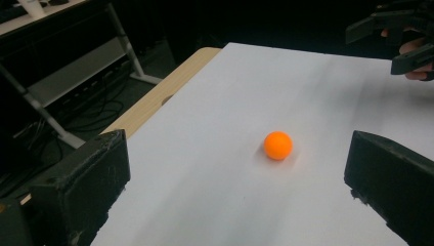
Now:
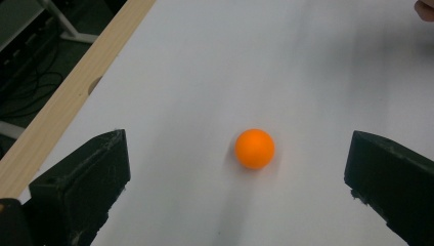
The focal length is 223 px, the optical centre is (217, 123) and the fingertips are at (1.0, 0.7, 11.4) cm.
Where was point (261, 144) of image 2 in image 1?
[282, 141]
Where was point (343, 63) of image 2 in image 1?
[351, 101]
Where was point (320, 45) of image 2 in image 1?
[335, 89]
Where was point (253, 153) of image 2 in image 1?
[276, 147]
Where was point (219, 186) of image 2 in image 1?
[248, 171]
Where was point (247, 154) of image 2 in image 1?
[271, 148]
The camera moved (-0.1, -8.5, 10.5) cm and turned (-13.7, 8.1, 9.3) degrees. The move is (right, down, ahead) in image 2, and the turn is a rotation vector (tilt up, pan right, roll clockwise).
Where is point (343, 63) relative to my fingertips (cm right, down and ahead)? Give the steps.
In image 1: (351, 101)
Lens distortion: small
Corrected for the turn = (351, 101) rotated by (13.7, -8.1, -9.3) degrees = (309, 29)
Shift in x = 309 - 343 = -34 px
Pixels from centre = 309 - 217 = 92 px
Depth = (focal length * move right - pixels from centre * move ahead) / shift = (223 * (-0.1) - 92 * 10.5) / (-34) = (-22.3 - 966) / (-34) = -988.3 / (-34) = 29.1 cm
Right of the camera: about 16.6 cm
Down from the camera: about -7.9 cm
Offset = (right, down, depth) - fingertips = (16.6, -7.9, 29.1) - (1.0, 0.7, 11.4) = (15.6, -8.6, 17.7) cm
Would the fingertips close on that exact spot? no
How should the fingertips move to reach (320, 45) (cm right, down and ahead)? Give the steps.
In image 1: (335, 89)
Lens distortion: small
Corrected for the turn = (335, 89) rotated by (13.7, -8.1, -9.3) degrees = (293, 18)
Shift in x = 293 - 320 = -27 px
Pixels from centre = 293 - 217 = 76 px
Depth = (focal length * move right - pixels from centre * move ahead) / shift = (223 * (-0.1) - 76 * 10.5) / (-27) = (-22.3 - 798) / (-27) = -820.3 / (-27) = 30.4 cm
Right of the camera: about 14.3 cm
Down from the camera: about -10.7 cm
Offset = (right, down, depth) - fingertips = (14.3, -10.7, 30.4) - (1.0, 0.7, 11.4) = (13.3, -11.4, 19.0) cm
Would the fingertips close on that exact spot? no
